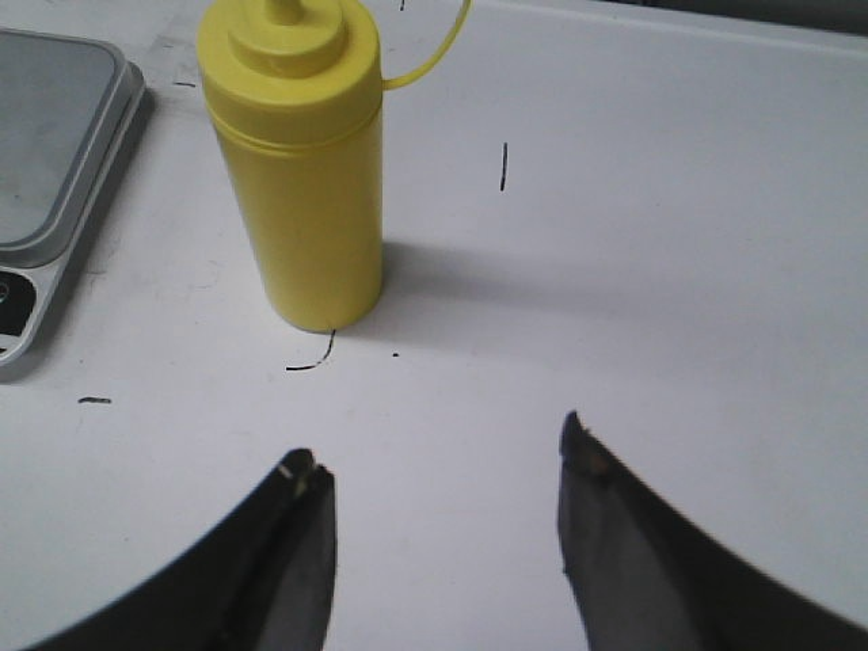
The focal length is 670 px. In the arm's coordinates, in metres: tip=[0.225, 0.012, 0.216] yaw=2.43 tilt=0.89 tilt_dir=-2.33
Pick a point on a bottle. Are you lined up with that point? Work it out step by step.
Bottle: pixel (293, 84)
Spot straight below the gripper: (424, 619)
Error right in the image ≈ -0.044 m
Error up in the image ≈ 0.139 m
Image right, in the arm's axes = (cos(yaw), sin(yaw)) = (cos(2.43), sin(2.43)) = (-0.757, 0.653)
Image up, in the arm's axes = (-sin(yaw), cos(yaw)) = (-0.653, -0.757)
Move = error right * image right + error up * image up = -0.044 * (-0.757, 0.653) + 0.139 * (-0.653, -0.757) = (-0.057, -0.134) m
Target = tip + move = (0.225, 0.012) + (-0.057, -0.134) = (0.168, -0.122) m
Distance to move = sqrt((-0.057)^2 + (-0.134)^2) = 0.146 m
Lined up (within 0.02 m)? 0.146 >= 0.02, so no
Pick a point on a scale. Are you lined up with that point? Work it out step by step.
Scale: pixel (71, 91)
Spot straight below the gripper: (424, 619)
Error right in the image ≈ -0.192 m
Error up in the image ≈ 0.261 m
Image right, in the arm's axes = (cos(yaw), sin(yaw)) = (cos(2.43), sin(2.43)) = (-0.757, 0.653)
Image up, in the arm's axes = (-sin(yaw), cos(yaw)) = (-0.653, -0.757)
Move = error right * image right + error up * image up = -0.192 * (-0.757, 0.653) + 0.261 * (-0.653, -0.757) = (-0.025, -0.323) m
Target = tip + move = (0.225, 0.012) + (-0.025, -0.323) = (0.200, -0.311) m
Distance to move = sqrt((-0.025)^2 + (-0.323)^2) = 0.324 m
Lined up (within 0.02 m)? 0.324 >= 0.02, so no
